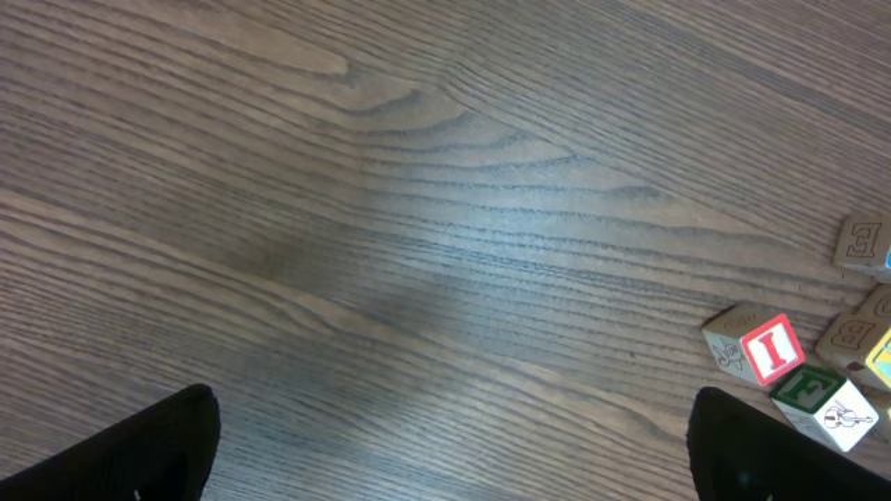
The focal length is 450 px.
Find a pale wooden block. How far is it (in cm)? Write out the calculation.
Location: (749, 334)
Endpoints: (717, 363), (791, 325)
Size in the image = sqrt((791 - 717)^2 + (363 - 325)^2) = 83 px
True size: about 4.3 cm
Distance from the camera = focal length * true size / size in the image = 450 * 4.3 / 83 = 23.3 cm
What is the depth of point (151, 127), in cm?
22.6
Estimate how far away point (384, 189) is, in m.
0.241
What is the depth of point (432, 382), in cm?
24.7
